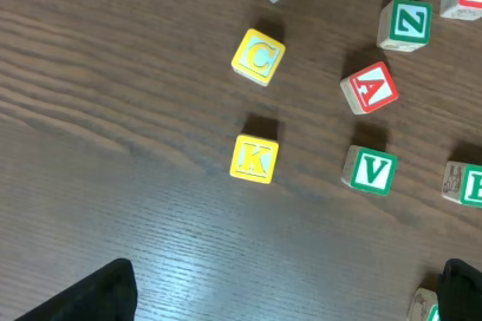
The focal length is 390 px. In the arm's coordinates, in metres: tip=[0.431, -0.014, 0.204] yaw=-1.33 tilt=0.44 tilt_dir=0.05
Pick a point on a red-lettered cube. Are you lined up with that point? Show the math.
Red-lettered cube: at (369, 87)
Where the gripper would land: (260, 186)
Error right in the picture ~ 0.077 m
Error up in the picture ~ 0.072 m
Picture right, in the arm's axes = (cos(yaw), sin(yaw)) = (cos(-1.33), sin(-1.33)) = (0.238, -0.971)
Picture up, in the arm's axes = (-sin(yaw), cos(yaw)) = (0.971, 0.238)
Move = error right * picture right + error up * picture up = 0.077 * (0.238, -0.971) + 0.072 * (0.971, 0.238) = (0.088, -0.058) m
Goal = tip + move = (0.431, -0.014) + (0.088, -0.058) = (0.519, -0.072) m
Length of the move = sqrt(0.088**2 + (-0.058)**2) = 0.105 m
Lined up (within 0.02 m)? 0.105 >= 0.02, so no
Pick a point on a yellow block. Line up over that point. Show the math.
Yellow block: at (255, 151)
Where the gripper would land: (260, 186)
Error right in the picture ~ -0.003 m
Error up in the picture ~ 0.025 m
Picture right, in the arm's axes = (cos(yaw), sin(yaw)) = (cos(-1.33), sin(-1.33)) = (0.238, -0.971)
Picture up, in the arm's axes = (-sin(yaw), cos(yaw)) = (0.971, 0.238)
Move = error right * picture right + error up * picture up = -0.003 * (0.238, -0.971) + 0.025 * (0.971, 0.238) = (0.024, 0.009) m
Goal = tip + move = (0.431, -0.014) + (0.024, 0.009) = (0.455, -0.005) m
Length of the move = sqrt(0.024**2 + 0.009**2) = 0.026 m
Lined up already (within 0.02 m)? 0.026 >= 0.02, so no
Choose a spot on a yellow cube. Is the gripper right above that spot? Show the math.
Yellow cube: at (255, 61)
Where the gripper would land: (260, 186)
Error right in the picture ~ -0.003 m
Error up in the picture ~ 0.088 m
Picture right, in the arm's axes = (cos(yaw), sin(yaw)) = (cos(-1.33), sin(-1.33)) = (0.238, -0.971)
Picture up, in the arm's axes = (-sin(yaw), cos(yaw)) = (0.971, 0.238)
Move = error right * picture right + error up * picture up = -0.003 * (0.238, -0.971) + 0.088 * (0.971, 0.238) = (0.085, 0.024) m
Goal = tip + move = (0.431, -0.014) + (0.085, 0.024) = (0.516, 0.010) m
Length of the move = sqrt(0.085**2 + 0.024**2) = 0.088 m
Lined up (within 0.02 m)? 0.088 >= 0.02, so no
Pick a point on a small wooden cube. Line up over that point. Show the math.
Small wooden cube: at (405, 14)
Where the gripper would land: (260, 186)
Error right in the picture ~ 0.104 m
Error up in the picture ~ 0.124 m
Picture right, in the arm's axes = (cos(yaw), sin(yaw)) = (cos(-1.33), sin(-1.33)) = (0.238, -0.971)
Picture up, in the arm's axes = (-sin(yaw), cos(yaw)) = (0.971, 0.238)
Move = error right * picture right + error up * picture up = 0.104 * (0.238, -0.971) + 0.124 * (0.971, 0.238) = (0.145, -0.071) m
Goal = tip + move = (0.431, -0.014) + (0.145, -0.071) = (0.576, -0.085) m
Length of the move = sqrt(0.145**2 + (-0.071)**2) = 0.161 m
Lined up already (within 0.02 m)? 0.161 >= 0.02, so no
